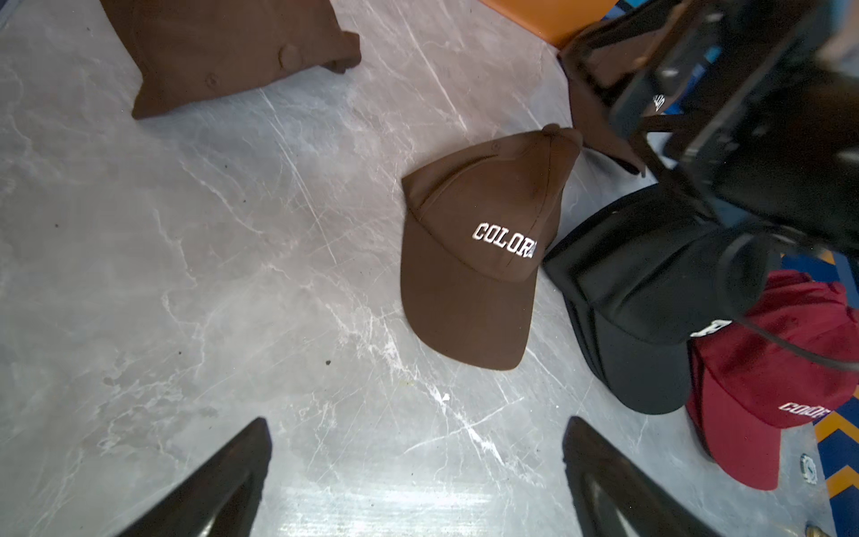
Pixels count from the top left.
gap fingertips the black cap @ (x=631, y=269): 31.5 centimeters.
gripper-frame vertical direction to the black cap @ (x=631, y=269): Down.
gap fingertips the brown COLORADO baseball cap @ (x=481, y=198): 21.5 centimeters.
